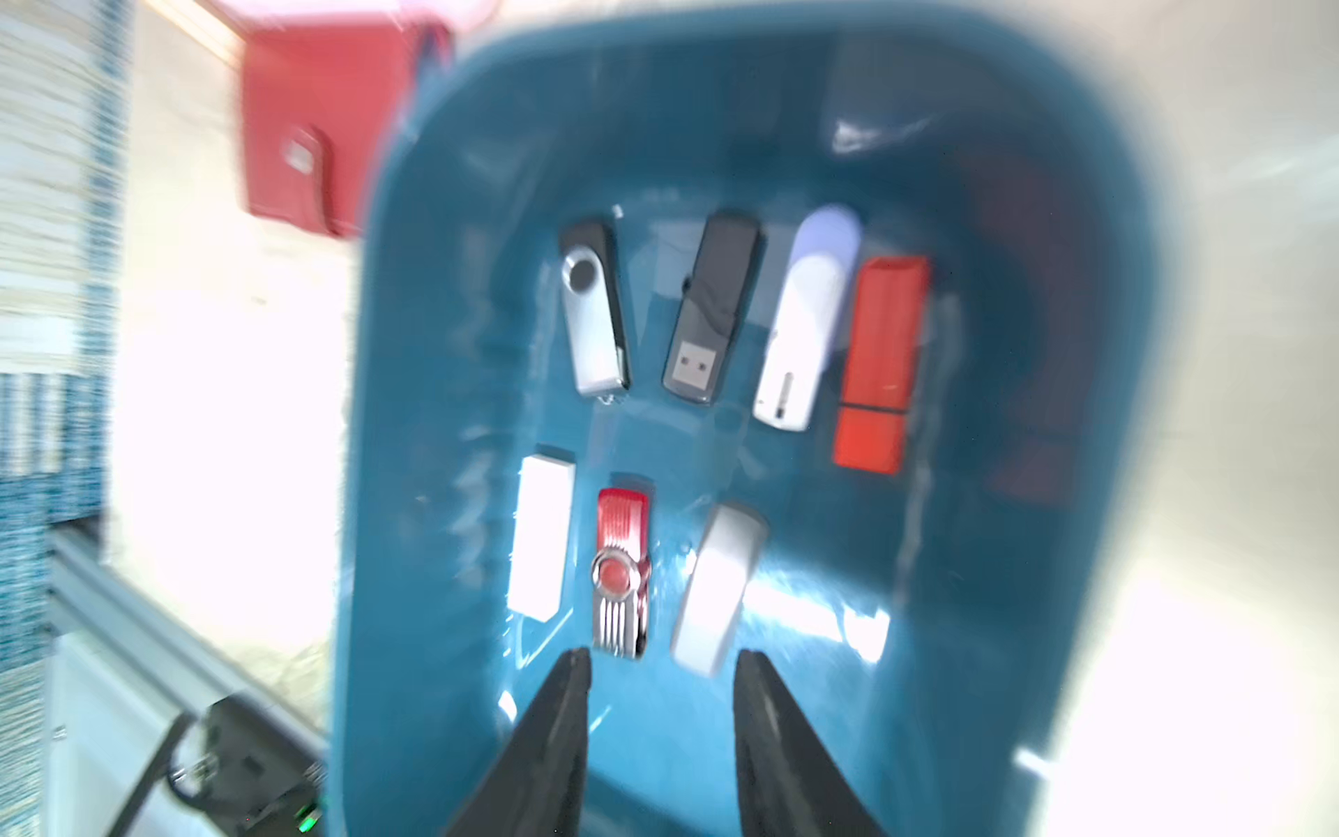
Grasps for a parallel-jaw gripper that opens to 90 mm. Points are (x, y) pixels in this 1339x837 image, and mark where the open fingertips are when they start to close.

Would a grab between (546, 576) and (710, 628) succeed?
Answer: No

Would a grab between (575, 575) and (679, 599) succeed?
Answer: Yes

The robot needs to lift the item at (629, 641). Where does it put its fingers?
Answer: [[577, 561], [678, 582]]

